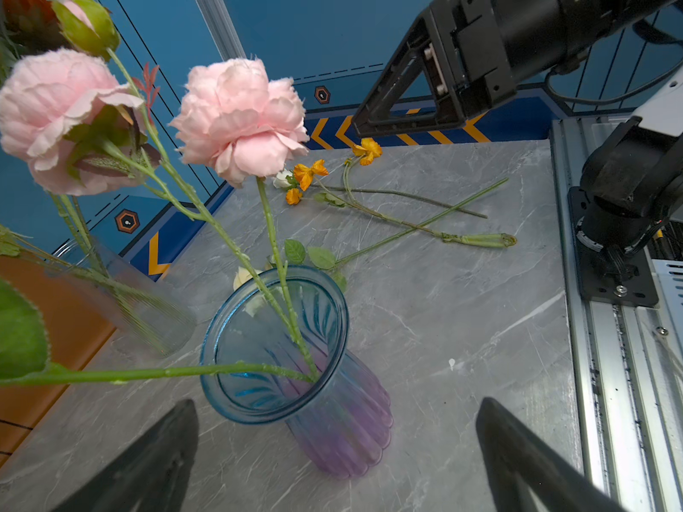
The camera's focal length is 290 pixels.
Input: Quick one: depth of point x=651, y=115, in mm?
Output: roughly 291 mm
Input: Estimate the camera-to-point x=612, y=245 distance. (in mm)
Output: roughly 371 mm
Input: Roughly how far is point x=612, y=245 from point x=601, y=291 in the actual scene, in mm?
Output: roughly 61 mm
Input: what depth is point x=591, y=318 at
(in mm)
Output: roughly 353 mm
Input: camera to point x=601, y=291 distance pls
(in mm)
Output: roughly 358 mm
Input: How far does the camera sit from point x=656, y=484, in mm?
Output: roughly 258 mm
